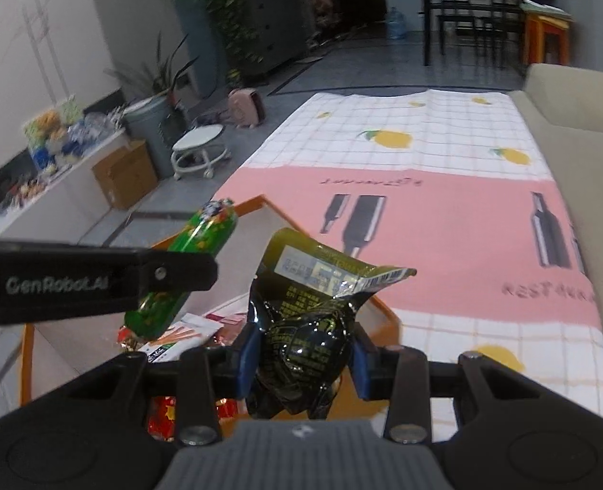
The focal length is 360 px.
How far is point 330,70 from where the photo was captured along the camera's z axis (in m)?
3.065

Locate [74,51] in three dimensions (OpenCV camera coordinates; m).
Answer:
(-1.255, -1.071, 1.479)

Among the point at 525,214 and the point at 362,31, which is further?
the point at 362,31

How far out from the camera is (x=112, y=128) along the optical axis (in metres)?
1.694

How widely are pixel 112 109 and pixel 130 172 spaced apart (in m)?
0.609

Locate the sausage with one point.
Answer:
(206, 231)

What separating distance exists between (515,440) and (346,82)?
288.8cm

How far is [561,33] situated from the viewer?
1.642 metres

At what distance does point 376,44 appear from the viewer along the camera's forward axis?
12.517ft

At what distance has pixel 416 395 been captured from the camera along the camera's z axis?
71 mm

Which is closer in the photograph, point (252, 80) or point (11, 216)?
point (11, 216)

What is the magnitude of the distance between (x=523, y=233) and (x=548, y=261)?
60 mm

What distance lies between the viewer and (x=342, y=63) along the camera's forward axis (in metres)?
3.217

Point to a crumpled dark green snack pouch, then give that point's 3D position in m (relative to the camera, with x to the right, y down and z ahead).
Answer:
[305,331], at (0.001, 0.033, 0.135)

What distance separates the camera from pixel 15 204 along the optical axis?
124.5cm

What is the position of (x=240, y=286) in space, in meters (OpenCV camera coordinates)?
(-0.071, 0.048, 0.413)

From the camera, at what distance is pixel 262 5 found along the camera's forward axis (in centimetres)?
270.8

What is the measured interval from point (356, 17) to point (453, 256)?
5.684m

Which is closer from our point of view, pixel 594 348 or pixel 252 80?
pixel 594 348

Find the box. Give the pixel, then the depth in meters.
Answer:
[271, 211], 0.364 meters
